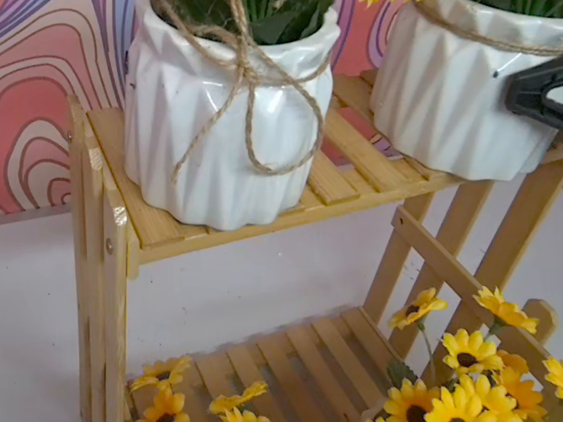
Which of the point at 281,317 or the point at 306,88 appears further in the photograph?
the point at 281,317

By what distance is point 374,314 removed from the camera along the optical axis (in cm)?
58.0

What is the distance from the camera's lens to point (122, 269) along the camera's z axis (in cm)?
22.3

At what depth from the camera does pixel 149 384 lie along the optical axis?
0.302m

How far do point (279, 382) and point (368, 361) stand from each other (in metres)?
0.090

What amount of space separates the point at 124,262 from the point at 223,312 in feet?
1.157

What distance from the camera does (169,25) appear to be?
0.195m

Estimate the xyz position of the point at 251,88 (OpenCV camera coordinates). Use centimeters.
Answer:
(-1.1, -4.1, 19.1)

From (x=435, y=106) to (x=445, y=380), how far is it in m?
0.186

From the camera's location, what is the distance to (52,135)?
0.590m

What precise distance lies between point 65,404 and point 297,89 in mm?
374

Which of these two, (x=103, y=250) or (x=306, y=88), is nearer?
(x=306, y=88)

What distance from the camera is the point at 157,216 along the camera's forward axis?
0.773ft

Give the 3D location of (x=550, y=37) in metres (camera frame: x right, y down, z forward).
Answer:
(0.111, -0.071, 0.258)

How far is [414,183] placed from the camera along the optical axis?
298 mm

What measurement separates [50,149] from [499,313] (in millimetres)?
474

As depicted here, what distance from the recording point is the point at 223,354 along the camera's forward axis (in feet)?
1.706

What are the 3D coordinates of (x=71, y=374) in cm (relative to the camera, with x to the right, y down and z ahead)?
(-19.1, 13.9, 47.5)

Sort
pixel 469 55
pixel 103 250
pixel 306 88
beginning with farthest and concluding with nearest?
pixel 469 55
pixel 103 250
pixel 306 88

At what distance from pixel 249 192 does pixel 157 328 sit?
0.344 metres

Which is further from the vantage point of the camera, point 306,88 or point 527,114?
point 527,114

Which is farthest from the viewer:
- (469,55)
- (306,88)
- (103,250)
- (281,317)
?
(281,317)

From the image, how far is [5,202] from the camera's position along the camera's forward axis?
1.988ft
